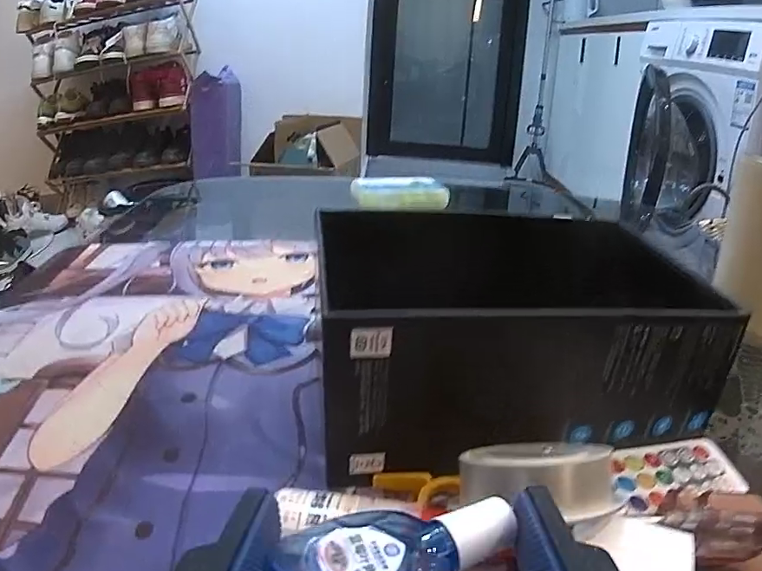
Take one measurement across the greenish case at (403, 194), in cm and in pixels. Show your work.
Physical size ~ 8.9 cm
Opposite edges: (350, 194), (450, 194)
Apparent size = 450 - 350 = 100 px
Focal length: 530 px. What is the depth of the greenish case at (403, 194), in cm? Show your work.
Distance from the camera = focal length * physical size / apparent size = 530 * 8.9 / 100 = 47.2 cm
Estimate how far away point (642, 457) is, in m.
0.213
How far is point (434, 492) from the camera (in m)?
0.197
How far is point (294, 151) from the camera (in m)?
1.705
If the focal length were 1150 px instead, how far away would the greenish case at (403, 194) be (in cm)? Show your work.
Distance from the camera = focal length * physical size / apparent size = 1150 * 8.9 / 100 = 102.3 cm
